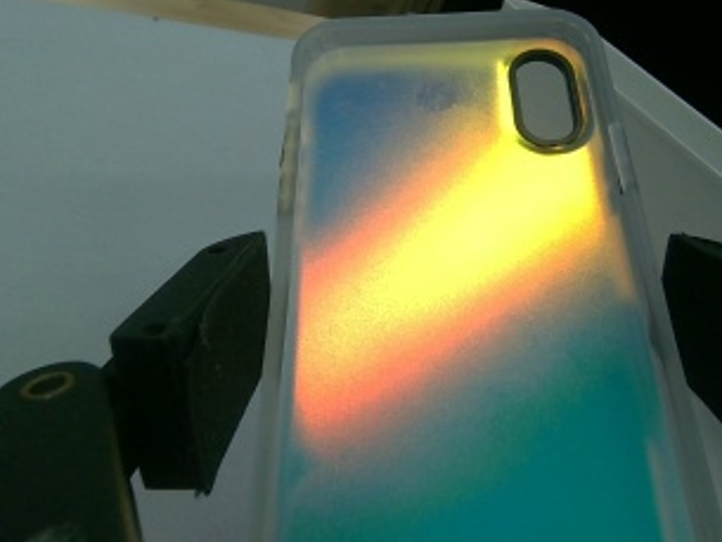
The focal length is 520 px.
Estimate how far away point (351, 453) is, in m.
0.07
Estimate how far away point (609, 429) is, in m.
0.08
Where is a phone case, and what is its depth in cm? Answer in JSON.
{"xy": [469, 424], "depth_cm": 7.6}
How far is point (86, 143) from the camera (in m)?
0.22
